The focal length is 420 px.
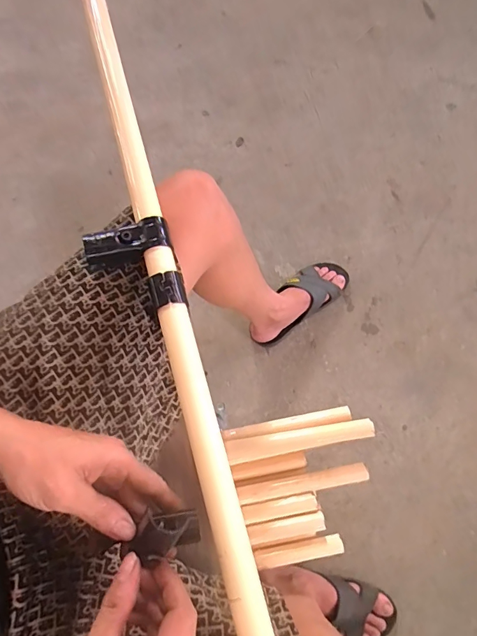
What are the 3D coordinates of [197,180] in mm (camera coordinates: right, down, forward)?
(-45, -151, 463)

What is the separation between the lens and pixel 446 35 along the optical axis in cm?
116.2

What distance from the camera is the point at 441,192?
1.024 m

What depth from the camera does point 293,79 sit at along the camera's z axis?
3.687 ft

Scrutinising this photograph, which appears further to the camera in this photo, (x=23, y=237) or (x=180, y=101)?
(x=180, y=101)

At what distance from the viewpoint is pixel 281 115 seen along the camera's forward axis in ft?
3.566

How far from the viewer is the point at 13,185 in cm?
104.4

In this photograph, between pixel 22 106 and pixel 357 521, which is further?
pixel 22 106

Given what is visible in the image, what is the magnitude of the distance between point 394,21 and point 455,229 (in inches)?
25.69

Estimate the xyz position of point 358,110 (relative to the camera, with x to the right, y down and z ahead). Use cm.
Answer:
(31.1, -54.0, 109.6)

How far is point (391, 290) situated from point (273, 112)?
0.557 meters

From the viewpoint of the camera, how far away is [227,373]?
0.895 metres

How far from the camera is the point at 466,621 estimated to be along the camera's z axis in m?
0.746

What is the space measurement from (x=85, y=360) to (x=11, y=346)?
68 millimetres

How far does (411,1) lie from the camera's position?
118.8cm

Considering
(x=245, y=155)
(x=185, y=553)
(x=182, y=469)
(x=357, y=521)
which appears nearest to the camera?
(x=185, y=553)

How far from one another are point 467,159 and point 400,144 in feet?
0.550

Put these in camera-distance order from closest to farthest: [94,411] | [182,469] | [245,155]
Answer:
[94,411], [182,469], [245,155]

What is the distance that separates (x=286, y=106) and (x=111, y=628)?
3.707 feet

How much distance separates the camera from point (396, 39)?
1.161 meters

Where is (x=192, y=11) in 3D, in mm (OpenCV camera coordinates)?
(-134, -893, 1224)

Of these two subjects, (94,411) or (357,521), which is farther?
(357,521)

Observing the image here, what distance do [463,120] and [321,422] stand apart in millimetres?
922
